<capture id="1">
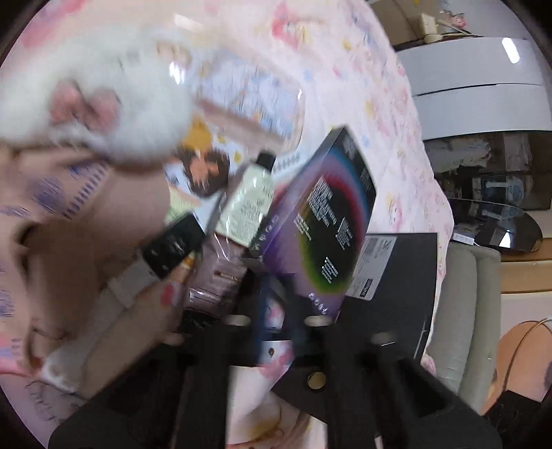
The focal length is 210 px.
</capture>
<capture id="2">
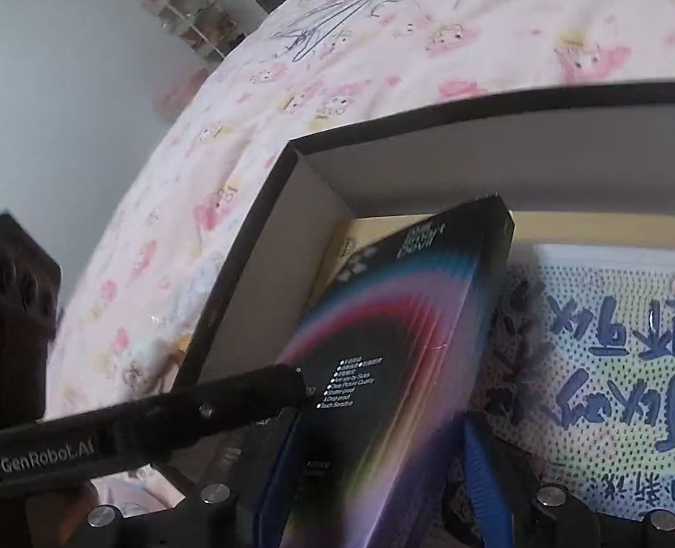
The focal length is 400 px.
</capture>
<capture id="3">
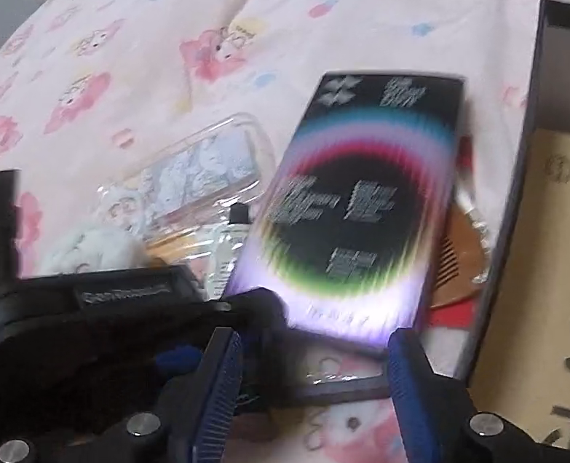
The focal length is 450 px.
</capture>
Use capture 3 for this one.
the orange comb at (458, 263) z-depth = 22.0 centimeters
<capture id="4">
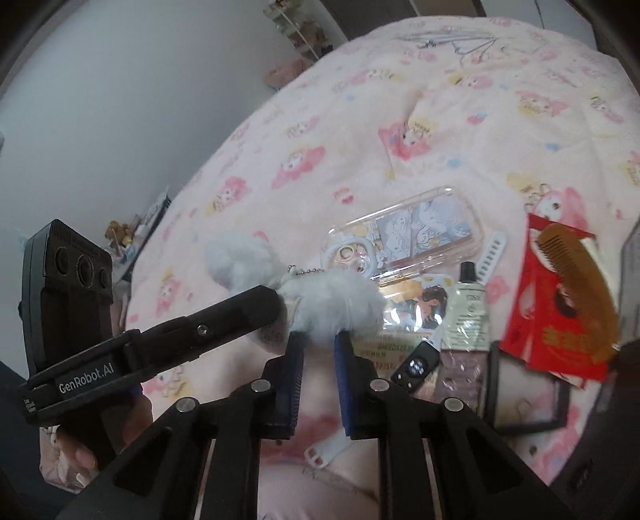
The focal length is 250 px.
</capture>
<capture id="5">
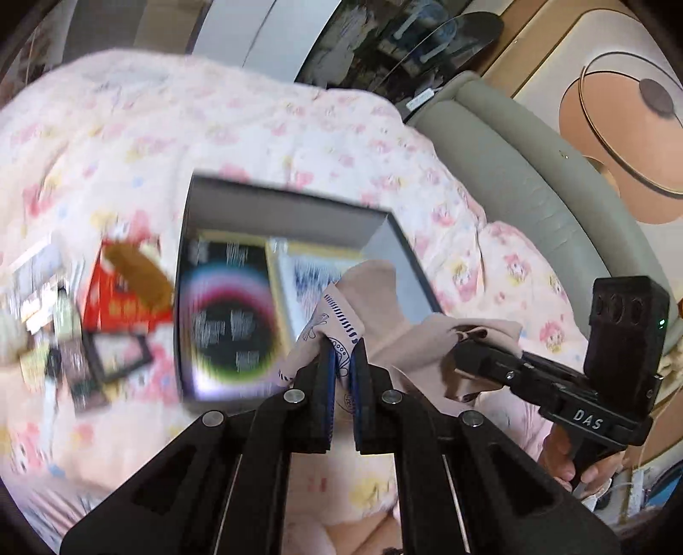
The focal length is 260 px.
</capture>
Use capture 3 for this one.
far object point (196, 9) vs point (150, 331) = point (196, 9)
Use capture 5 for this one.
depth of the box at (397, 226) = 38.0 centimeters
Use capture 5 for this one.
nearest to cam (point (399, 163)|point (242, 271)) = point (242, 271)
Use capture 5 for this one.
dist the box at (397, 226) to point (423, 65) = 192.0 centimeters
